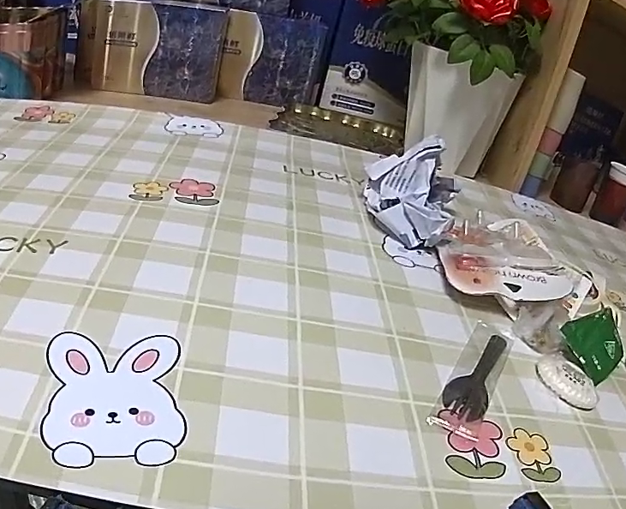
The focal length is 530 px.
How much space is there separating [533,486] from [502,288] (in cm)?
17.4

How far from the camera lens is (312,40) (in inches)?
33.64

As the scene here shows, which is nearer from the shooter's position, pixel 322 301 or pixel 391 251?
pixel 322 301

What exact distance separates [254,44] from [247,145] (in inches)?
13.36

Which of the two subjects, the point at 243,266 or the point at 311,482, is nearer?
the point at 311,482

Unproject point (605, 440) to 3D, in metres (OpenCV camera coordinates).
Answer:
(0.203, 0.118, 0.304)

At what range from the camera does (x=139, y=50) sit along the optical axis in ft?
2.625

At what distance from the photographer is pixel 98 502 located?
0.191 meters

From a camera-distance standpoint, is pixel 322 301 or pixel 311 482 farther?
pixel 322 301

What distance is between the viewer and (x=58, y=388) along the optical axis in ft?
0.774

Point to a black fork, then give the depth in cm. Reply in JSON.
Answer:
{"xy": [473, 374], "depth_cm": 32.7}

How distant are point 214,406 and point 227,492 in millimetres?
52

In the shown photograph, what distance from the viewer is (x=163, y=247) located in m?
0.373

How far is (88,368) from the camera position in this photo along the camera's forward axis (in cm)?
25.4

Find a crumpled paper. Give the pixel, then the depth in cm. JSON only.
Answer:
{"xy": [409, 190], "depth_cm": 48.4}

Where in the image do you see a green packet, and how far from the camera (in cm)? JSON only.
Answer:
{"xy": [593, 340], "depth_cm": 36.5}

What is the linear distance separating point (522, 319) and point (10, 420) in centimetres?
35.2

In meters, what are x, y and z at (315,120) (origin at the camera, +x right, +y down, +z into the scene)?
(0.006, -0.232, 0.889)

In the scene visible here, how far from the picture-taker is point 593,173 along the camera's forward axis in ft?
2.760

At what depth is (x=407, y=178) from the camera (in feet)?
1.583
